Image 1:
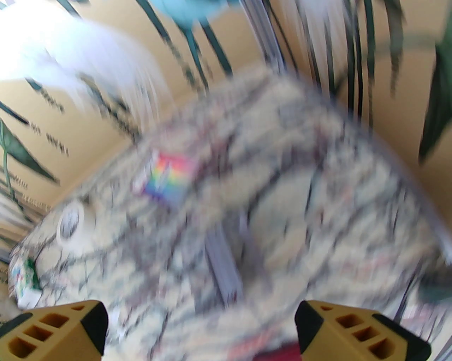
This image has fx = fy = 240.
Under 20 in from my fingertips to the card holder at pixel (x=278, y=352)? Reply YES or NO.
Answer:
YES
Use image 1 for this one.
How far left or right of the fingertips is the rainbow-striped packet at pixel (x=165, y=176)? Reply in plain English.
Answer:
That's 2.8 in left.
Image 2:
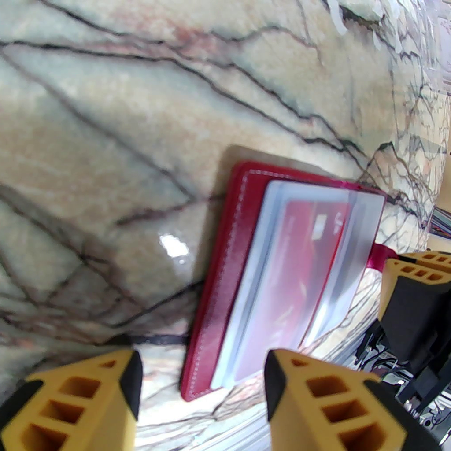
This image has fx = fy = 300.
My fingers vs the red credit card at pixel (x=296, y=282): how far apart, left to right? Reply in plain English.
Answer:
About 1.9 in right.
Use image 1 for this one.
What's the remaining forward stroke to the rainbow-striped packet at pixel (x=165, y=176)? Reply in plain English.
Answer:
12.9 in more.
